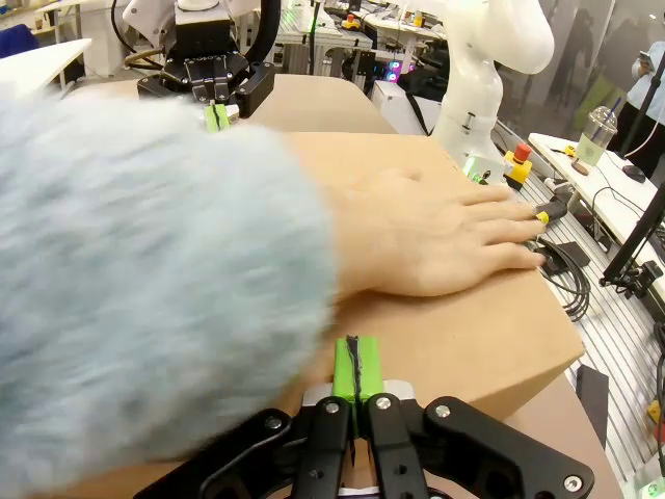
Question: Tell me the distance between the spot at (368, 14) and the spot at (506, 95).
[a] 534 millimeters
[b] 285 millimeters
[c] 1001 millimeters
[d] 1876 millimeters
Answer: [d] 1876 millimeters

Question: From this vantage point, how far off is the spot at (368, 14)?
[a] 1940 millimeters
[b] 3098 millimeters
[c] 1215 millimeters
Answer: [a] 1940 millimeters

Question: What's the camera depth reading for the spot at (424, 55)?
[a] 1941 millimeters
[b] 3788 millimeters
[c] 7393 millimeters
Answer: [a] 1941 millimeters

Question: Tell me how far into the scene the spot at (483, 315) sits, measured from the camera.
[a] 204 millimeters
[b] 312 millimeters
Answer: [a] 204 millimeters

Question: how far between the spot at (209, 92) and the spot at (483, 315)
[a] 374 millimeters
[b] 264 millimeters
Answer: [b] 264 millimeters

